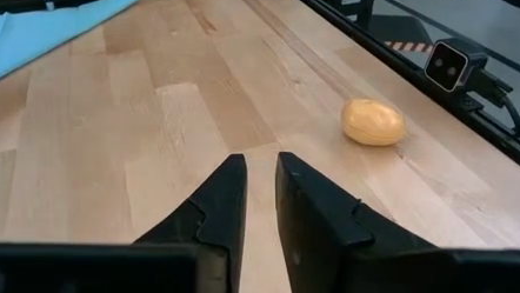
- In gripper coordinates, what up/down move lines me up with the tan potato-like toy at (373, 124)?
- Go 7.6 cm down.
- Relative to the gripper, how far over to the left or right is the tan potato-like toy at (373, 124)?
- 11.8 cm to the right or so.
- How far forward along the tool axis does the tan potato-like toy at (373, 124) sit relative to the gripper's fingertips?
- Close to 21.4 cm.
